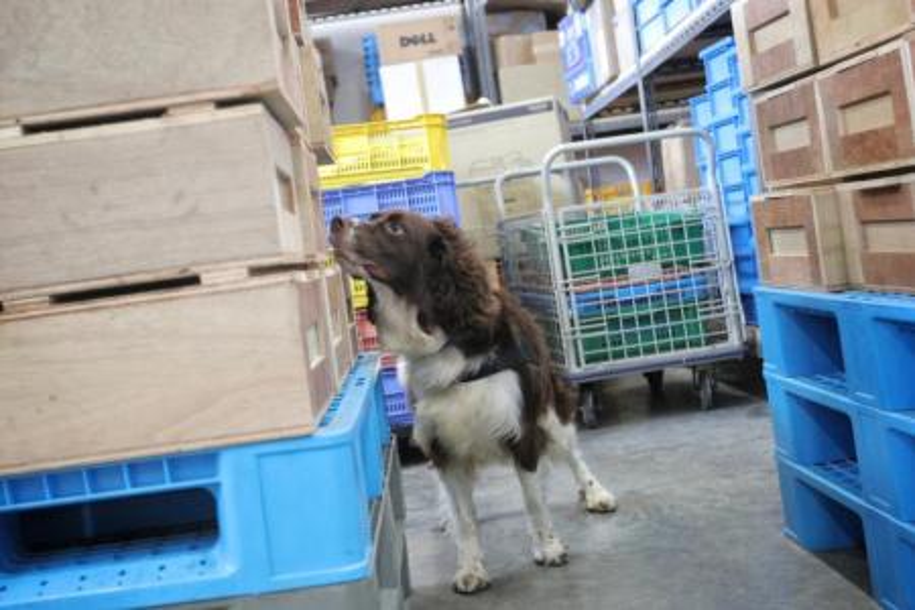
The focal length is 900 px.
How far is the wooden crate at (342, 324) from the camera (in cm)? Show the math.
Opposite edges: (335, 264), (347, 375)
Actual size ≈ 27.5 cm
Size in the image = √((347 − 335)² + (375 − 264)²) = 112 px
Distance from the camera = focal length × actual size / size in the image = 900 × 27.5 / 112 = 221.0 cm
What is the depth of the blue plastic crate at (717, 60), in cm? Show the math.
Opposite edges: (726, 36), (735, 89)
Actual size ≈ 26.2 cm
Size in the image = √((735 − 726)² + (89 − 36)²) = 54 px
Distance from the camera = focal length × actual size / size in the image = 900 × 26.2 / 54 = 436.7 cm
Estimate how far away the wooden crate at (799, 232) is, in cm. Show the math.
Opposite edges: (801, 188), (801, 289)
Actual size ≈ 24.9 cm
Size in the image = 289 − 188 = 101 px
Distance from the camera = focal length × actual size / size in the image = 900 × 24.9 / 101 = 221.9 cm
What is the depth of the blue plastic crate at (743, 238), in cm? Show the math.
Opposite edges: (742, 223), (742, 251)
Actual size ≈ 14.1 cm
Size in the image = 251 − 223 = 28 px
Distance from the camera = focal length × actual size / size in the image = 900 × 14.1 / 28 = 453.2 cm
